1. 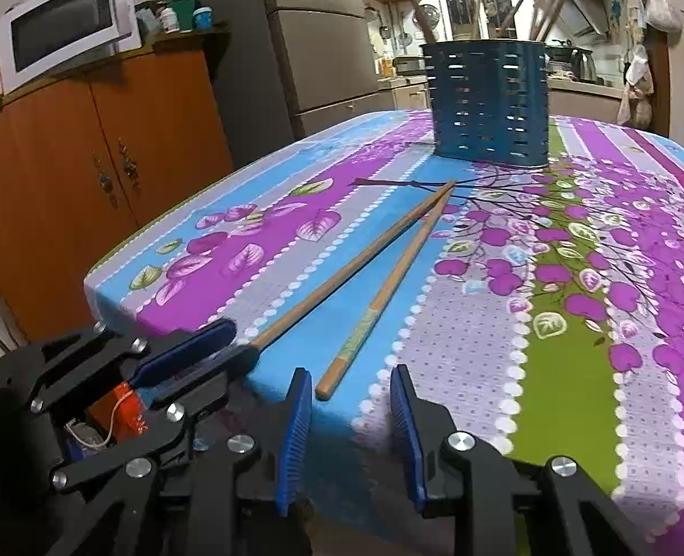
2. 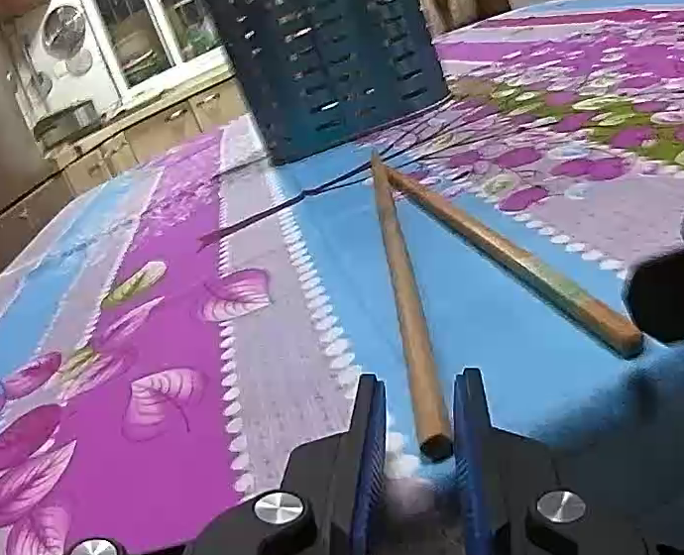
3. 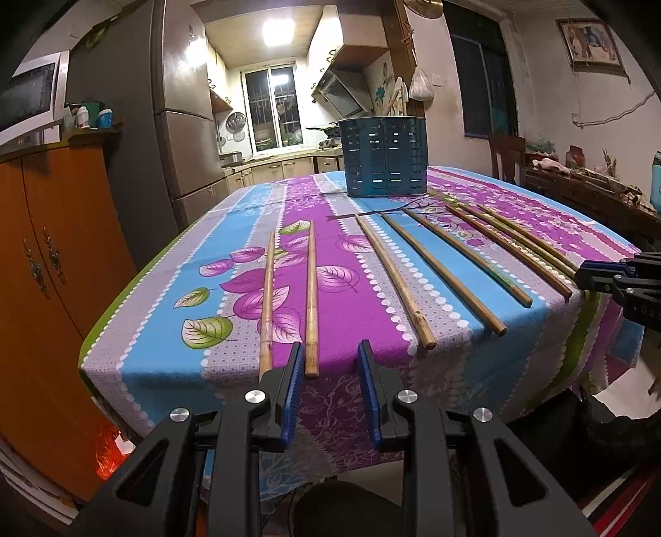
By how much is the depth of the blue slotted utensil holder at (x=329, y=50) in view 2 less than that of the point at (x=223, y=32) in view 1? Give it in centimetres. 45.2 cm
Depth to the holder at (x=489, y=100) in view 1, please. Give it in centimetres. 30.1 cm
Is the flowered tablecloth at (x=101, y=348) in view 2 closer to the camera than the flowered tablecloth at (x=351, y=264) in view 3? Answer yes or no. No
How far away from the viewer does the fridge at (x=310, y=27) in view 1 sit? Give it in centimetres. 88.7 cm
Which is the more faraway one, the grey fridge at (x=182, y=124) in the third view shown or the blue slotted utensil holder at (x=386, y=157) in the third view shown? The grey fridge
